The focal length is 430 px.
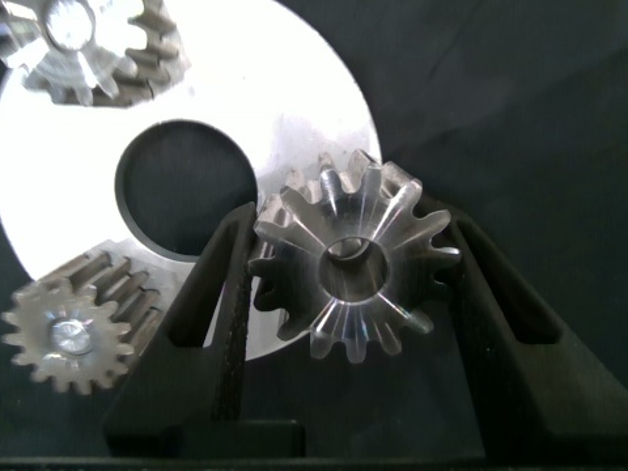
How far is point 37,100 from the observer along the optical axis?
0.14 meters

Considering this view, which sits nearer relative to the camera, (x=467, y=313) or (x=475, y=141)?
(x=467, y=313)

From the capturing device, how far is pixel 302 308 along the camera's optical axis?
0.10 meters

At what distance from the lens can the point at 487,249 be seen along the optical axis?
0.326ft

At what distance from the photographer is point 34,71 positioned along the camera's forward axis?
0.359ft

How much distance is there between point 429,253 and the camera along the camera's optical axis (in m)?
0.10

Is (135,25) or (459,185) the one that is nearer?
(135,25)

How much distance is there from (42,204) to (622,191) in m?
0.21

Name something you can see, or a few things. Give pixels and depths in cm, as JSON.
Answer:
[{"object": "round silver plate", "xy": [298, 106], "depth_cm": 13.7}, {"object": "silver gear", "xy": [353, 262], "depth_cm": 10.8}]

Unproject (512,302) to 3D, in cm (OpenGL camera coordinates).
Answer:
(4.1, -1.4, -8.8)

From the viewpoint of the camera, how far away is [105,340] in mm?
134

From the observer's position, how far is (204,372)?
71 millimetres

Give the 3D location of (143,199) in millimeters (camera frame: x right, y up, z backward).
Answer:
(-62, 13, -153)

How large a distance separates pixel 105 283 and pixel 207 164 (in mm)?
53

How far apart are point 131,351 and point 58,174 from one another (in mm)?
66

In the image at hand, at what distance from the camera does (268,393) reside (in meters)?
0.18

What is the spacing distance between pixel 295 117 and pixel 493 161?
71mm

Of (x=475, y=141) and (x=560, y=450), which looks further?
(x=475, y=141)
